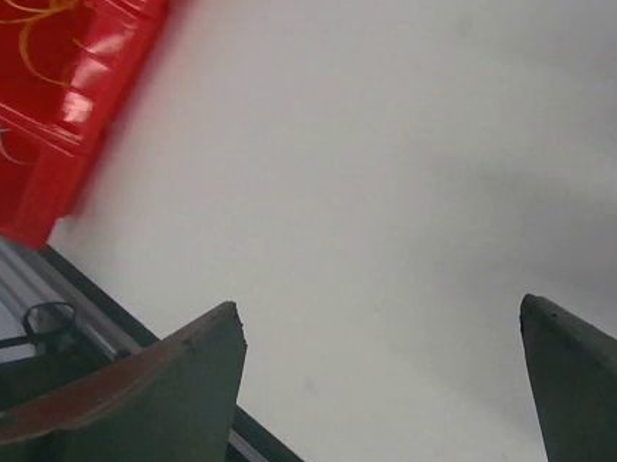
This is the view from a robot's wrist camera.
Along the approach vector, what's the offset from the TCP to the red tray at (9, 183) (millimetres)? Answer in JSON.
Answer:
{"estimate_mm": 246}
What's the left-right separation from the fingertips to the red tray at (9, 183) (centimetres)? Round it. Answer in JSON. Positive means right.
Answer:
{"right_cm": -31}
